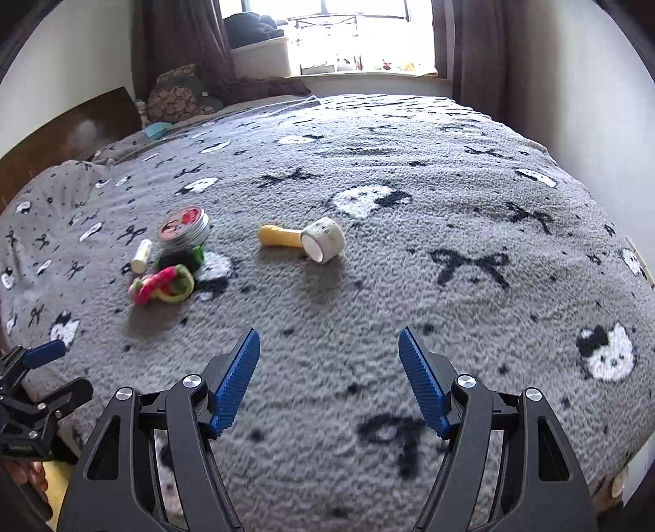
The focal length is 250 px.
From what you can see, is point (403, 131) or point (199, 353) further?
point (403, 131)

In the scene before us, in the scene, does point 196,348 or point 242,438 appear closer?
point 242,438

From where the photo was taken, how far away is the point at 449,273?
7.72 inches

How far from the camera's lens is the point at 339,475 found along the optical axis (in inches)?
4.00

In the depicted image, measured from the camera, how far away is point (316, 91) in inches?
51.68

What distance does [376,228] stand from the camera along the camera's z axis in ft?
0.819

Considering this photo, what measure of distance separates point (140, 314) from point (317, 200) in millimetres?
240

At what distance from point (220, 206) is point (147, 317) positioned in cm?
18.7

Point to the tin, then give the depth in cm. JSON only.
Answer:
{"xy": [185, 227], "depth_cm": 25.3}

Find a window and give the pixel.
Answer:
[360, 36]

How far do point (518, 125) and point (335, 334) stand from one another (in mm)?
1799

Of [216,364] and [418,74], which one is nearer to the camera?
[216,364]

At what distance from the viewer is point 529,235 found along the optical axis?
0.225 meters

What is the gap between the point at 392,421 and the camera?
121mm

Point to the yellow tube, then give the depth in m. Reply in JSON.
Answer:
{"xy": [280, 237], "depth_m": 0.241}

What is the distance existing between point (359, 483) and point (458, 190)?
0.333 metres

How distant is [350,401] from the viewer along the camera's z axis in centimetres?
13.4

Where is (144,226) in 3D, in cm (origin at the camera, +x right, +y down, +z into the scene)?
(-30.4, -7.1, 33.7)

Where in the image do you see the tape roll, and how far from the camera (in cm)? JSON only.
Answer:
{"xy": [322, 239], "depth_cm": 20.4}

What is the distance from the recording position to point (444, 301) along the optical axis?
0.573 ft

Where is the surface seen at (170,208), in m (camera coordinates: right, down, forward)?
(-0.264, -0.102, 0.359)
